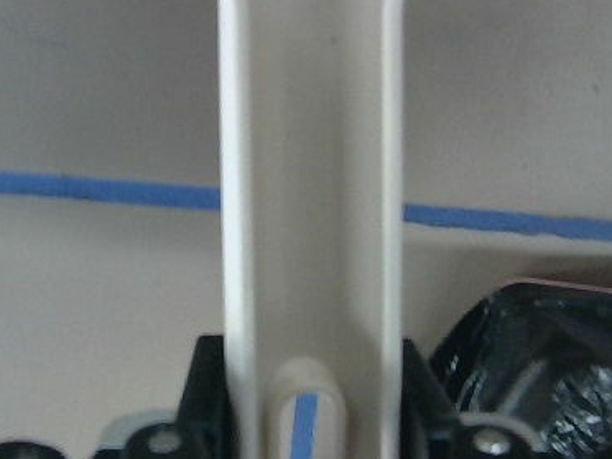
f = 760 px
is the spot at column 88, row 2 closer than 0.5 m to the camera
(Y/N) Y
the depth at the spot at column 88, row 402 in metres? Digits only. 0.322
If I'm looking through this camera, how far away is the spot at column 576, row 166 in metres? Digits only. 0.308
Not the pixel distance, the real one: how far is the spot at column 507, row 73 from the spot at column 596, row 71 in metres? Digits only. 0.034
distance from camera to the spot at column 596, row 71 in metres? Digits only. 0.302
